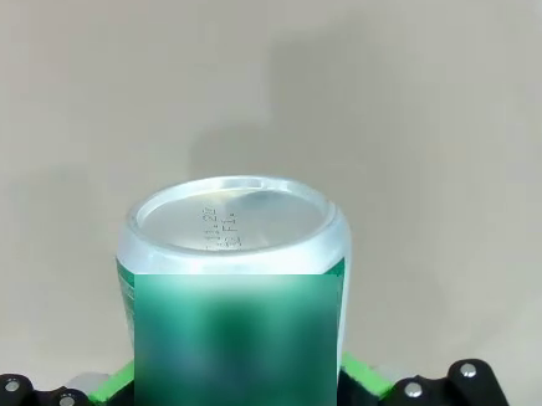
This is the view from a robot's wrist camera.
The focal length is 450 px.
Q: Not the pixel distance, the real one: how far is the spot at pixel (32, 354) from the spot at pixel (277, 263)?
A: Roughly 30.8 centimetres.
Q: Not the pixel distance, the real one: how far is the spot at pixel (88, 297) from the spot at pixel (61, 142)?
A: Roughly 11.0 centimetres.
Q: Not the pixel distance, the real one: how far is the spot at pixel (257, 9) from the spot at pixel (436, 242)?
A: Roughly 17.1 centimetres.
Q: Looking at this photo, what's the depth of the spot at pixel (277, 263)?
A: 9.7 centimetres or so.
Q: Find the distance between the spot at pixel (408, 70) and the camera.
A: Maybe 22.9 centimetres.
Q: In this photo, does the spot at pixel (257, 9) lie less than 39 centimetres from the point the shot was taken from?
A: yes
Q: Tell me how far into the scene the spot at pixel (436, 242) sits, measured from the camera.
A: I'd say 26.8 centimetres.
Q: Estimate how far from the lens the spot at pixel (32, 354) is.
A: Around 31.4 centimetres.
